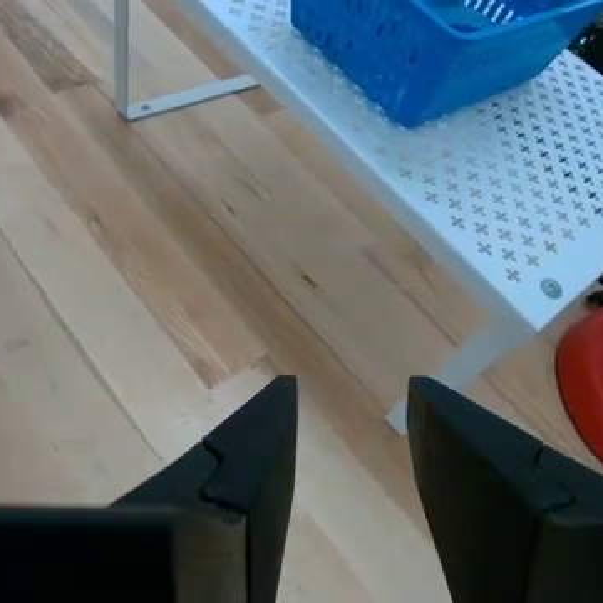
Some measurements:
(1) How far does the TCP still need to travel forward to reach the level of the white stand seen at (151, 108)?
Options: 270 cm | 36 cm | 70 cm | 137 cm
Solution: 36 cm
(2) Are the gripper fingertips closer than 9 cm to the blue basket seen at (432, 52)?
Options: No | Yes
Solution: No
(3) Looking at the image, how far left or right of the fingertips is the white stand seen at (151, 108)?
Options: left by 13 cm | right by 13 cm
Solution: left by 13 cm
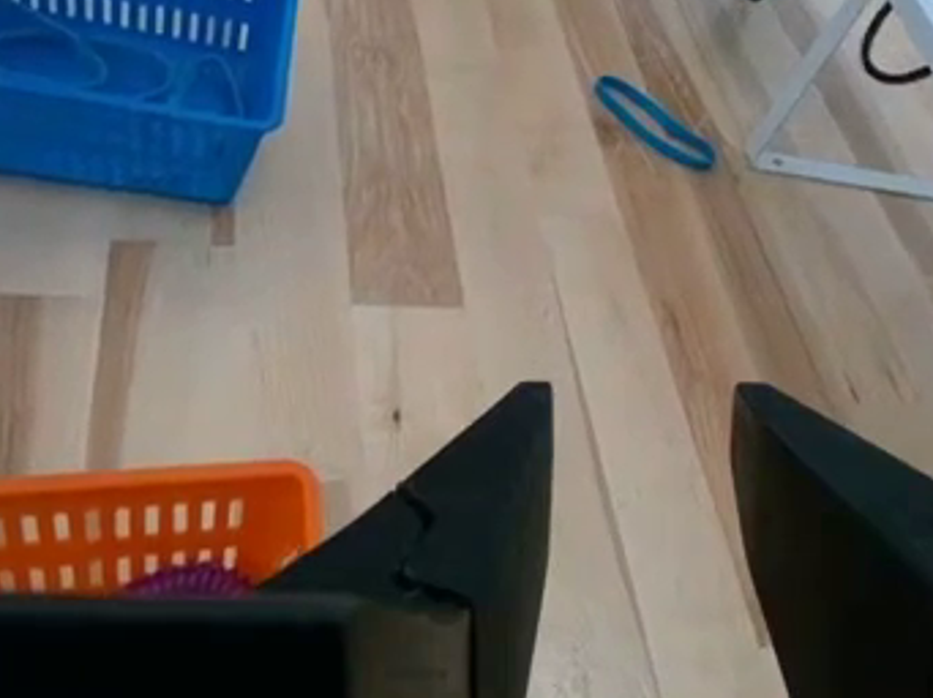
(4) How far does the TCP still need to travel forward to reach the level of the orange basket seen at (72, 533)?
Options: 13 cm | 4 cm | 6 cm | 9 cm
Solution: 9 cm
(5) Looking at the image, how far left or right of the fingertips is the orange basket seen at (72, 533)?
Options: right by 14 cm | left by 14 cm
Solution: left by 14 cm
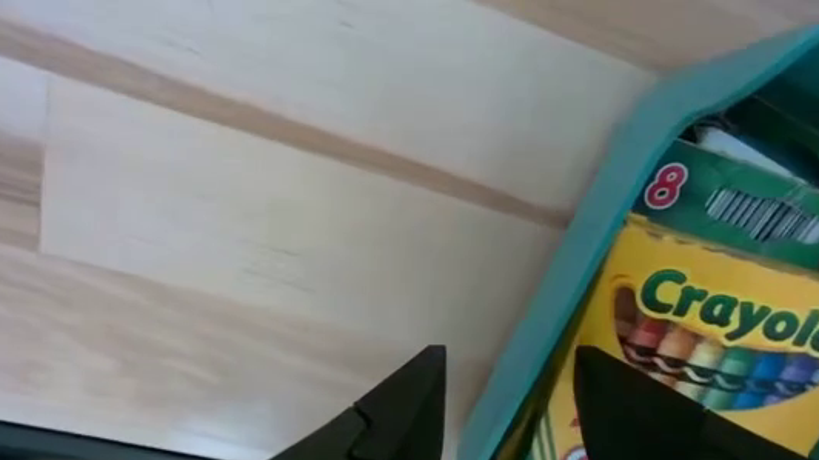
(6) Looking at the image, how far left or right of the fingertips is the yellow-green Crayola crayon box seen at (762, 336)?
Options: left by 5 cm | right by 5 cm
Solution: right by 5 cm
